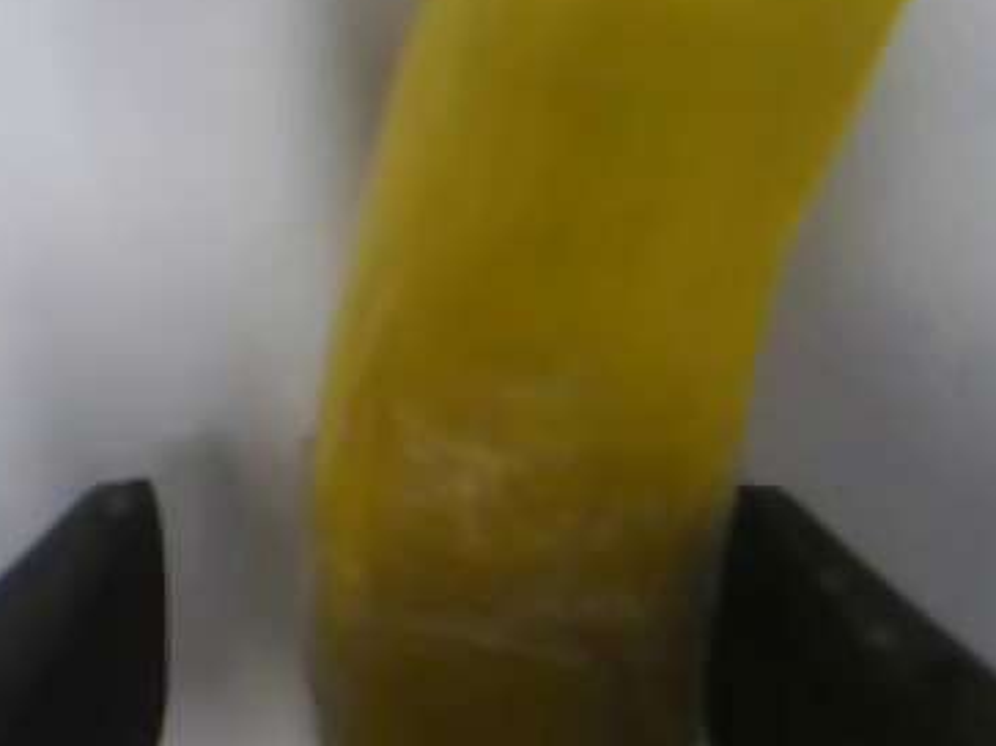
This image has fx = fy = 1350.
In the wrist cam view, is the banana near x=624, y=270 up or down from where the gripper points, and by how much? Tell me briefly. Just 1.2 inches up.
What is the lateral distance, with direction, from the gripper tips to the banana near x=624, y=270? Tell me briefly. About 0.6 inches to the right.
